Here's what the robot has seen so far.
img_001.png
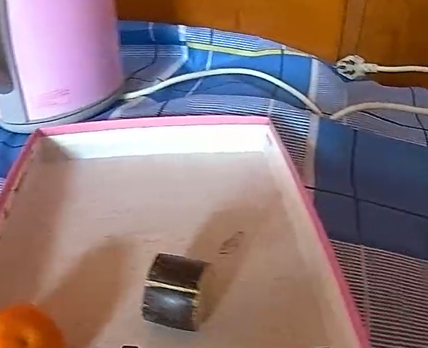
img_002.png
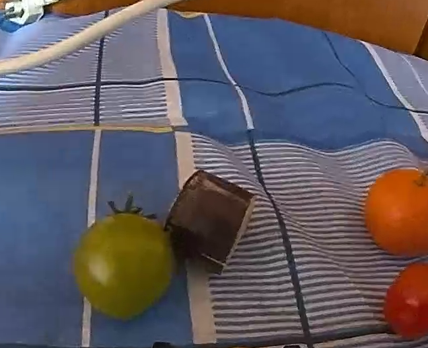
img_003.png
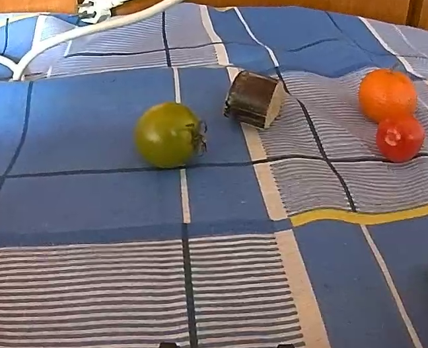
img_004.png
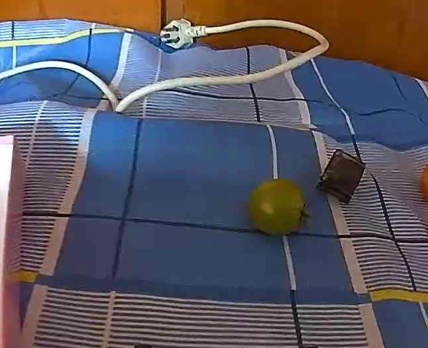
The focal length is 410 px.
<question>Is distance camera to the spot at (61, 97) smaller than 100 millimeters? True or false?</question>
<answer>False</answer>
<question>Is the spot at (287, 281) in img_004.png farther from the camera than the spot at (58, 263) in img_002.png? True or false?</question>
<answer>True</answer>
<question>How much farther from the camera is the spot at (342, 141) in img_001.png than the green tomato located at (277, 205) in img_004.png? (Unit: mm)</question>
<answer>116 millimeters</answer>
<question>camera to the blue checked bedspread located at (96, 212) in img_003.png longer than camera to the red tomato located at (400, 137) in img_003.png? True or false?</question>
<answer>False</answer>
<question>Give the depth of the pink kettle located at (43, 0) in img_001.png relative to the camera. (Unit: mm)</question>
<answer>298 millimeters</answer>
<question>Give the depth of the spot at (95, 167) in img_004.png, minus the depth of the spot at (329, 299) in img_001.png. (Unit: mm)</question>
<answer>83 millimeters</answer>
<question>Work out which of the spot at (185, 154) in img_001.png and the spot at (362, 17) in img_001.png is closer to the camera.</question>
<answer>The spot at (185, 154) in img_001.png</answer>
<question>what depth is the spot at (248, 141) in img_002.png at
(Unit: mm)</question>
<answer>202 millimeters</answer>
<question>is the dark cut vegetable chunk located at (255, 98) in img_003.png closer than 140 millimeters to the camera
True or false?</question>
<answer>False</answer>
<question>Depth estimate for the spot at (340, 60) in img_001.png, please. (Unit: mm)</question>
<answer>503 millimeters</answer>
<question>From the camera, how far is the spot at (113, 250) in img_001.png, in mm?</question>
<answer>233 millimeters</answer>
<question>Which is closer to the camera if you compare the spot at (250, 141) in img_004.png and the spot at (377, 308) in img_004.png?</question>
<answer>The spot at (377, 308) in img_004.png</answer>
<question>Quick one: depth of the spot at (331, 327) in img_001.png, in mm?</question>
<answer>178 millimeters</answer>
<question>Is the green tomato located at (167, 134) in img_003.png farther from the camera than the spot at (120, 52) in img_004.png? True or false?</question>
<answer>False</answer>
